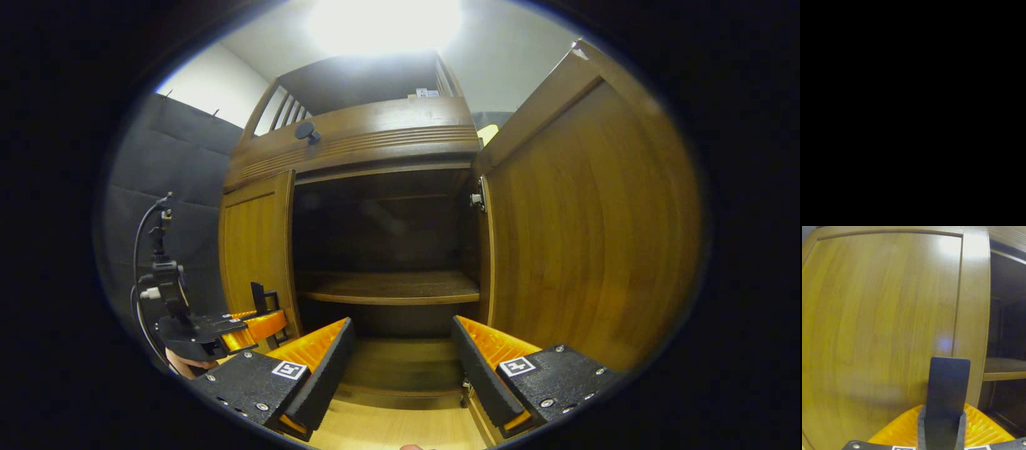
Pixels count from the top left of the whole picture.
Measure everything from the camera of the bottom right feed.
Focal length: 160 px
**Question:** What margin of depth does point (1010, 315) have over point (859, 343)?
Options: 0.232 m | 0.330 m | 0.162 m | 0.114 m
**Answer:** 0.114 m

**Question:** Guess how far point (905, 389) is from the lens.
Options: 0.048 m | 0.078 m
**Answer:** 0.078 m

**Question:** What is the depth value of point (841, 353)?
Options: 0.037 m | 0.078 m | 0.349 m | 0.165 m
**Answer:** 0.078 m

